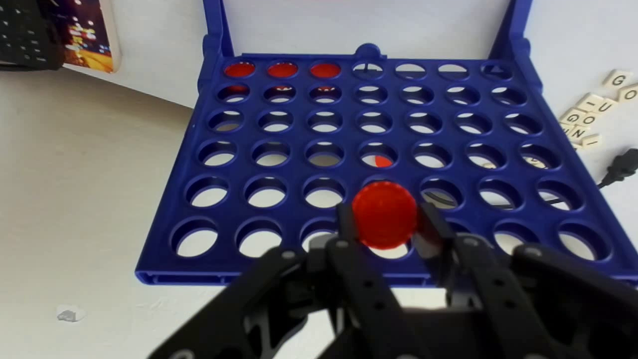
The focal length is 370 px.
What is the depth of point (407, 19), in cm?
33.0
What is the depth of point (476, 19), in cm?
33.0
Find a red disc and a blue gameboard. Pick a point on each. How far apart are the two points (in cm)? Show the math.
Red disc: at (383, 216), depth ≈ 16.9 cm
Blue gameboard: at (348, 108), depth ≈ 26.6 cm
Difference across the image ≈ 7.0 cm
Depth difference = 26.6 − 16.9 = 9.7 cm
Total distance = √(difference across the image² + depth difference²) = √(7.0² + 9.7²) = 12.0 cm
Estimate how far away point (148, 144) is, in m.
0.416
